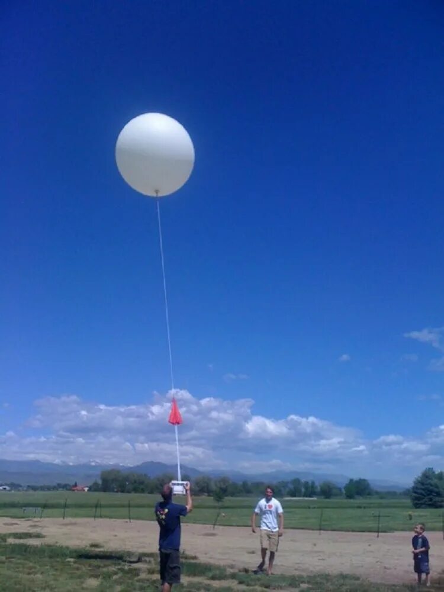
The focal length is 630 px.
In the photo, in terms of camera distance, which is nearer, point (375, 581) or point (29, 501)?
point (375, 581)

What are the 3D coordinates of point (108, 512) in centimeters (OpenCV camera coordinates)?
(-766, 1455, 4256)

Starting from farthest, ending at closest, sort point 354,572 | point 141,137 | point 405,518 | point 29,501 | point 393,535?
point 29,501, point 405,518, point 393,535, point 354,572, point 141,137

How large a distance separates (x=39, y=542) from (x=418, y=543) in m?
11.9

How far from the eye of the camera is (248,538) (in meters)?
22.2

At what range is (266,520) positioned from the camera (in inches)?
480

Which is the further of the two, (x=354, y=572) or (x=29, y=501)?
(x=29, y=501)

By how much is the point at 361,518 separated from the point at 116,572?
94.7 ft

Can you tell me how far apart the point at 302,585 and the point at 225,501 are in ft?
176

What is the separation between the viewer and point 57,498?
73250 mm

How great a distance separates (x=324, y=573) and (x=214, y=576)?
2.42 metres

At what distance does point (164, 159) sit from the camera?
10852 mm

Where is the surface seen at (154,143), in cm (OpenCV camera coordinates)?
(-115, -258, 1072)

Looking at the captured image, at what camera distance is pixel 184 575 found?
11.8 m

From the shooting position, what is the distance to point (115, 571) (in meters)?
12.1

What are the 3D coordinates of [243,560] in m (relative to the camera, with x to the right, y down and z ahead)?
(0.51, 6.22, 14.89)

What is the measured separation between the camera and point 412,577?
12.5m

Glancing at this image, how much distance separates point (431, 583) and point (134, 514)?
3117cm

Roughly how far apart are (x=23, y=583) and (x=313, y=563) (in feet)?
22.3

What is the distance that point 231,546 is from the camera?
19.0 m

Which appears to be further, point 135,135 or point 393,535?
point 393,535

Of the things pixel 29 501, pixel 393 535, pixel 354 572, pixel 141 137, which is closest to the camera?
pixel 141 137

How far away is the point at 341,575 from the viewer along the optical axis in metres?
12.2
